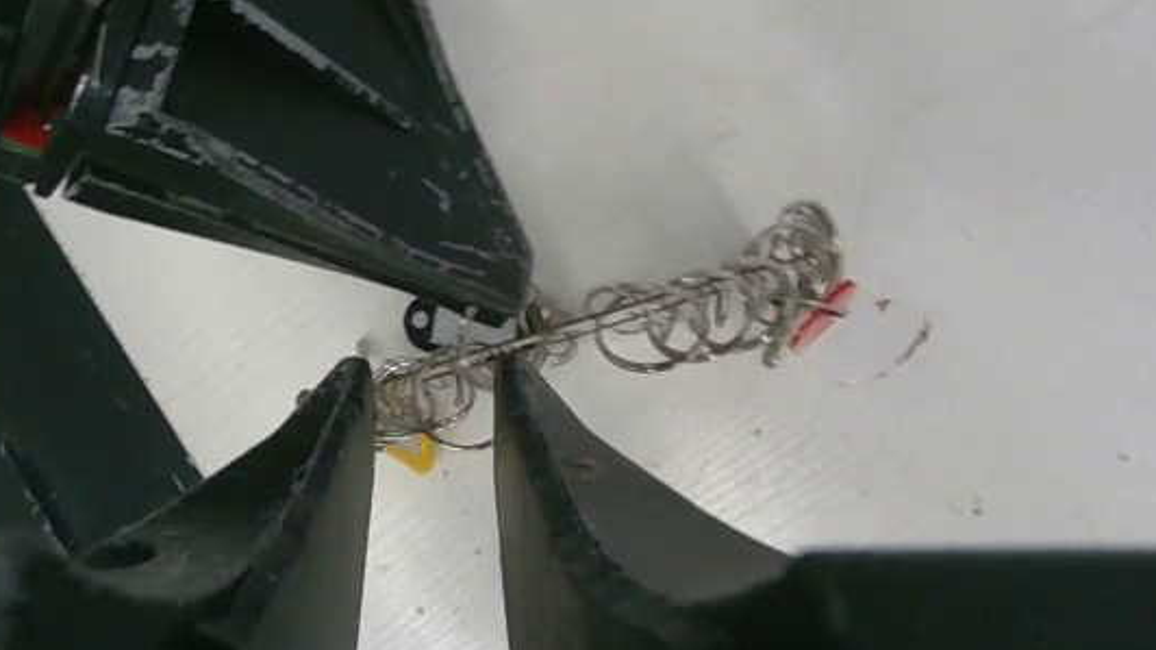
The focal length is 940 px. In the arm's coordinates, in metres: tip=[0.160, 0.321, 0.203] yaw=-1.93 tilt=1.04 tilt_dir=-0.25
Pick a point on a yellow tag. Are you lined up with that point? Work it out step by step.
Yellow tag: pixel (416, 453)
Where the gripper would land if lowered vertically: (536, 394)
Offset right in the image ≈ -0.044 m
Offset up in the image ≈ -0.021 m
Image right, in the arm's axes = (cos(yaw), sin(yaw)) = (cos(-1.93), sin(-1.93)) = (-0.352, -0.936)
Image up, in the arm's axes = (-sin(yaw), cos(yaw)) = (0.936, -0.352)
Move = offset right × image right + offset up × image up = -0.044 × (-0.352, -0.936) + (-0.021) × (0.936, -0.352) = (-0.004, 0.049) m
New position = tip + move = (0.160, 0.321) + (-0.004, 0.049) = (0.156, 0.370) m
Distance to move = √((-0.004)² + 0.049²) = 0.049 m
Lined up (within 0.02 m)? 0.049 ≥ 0.02, so no
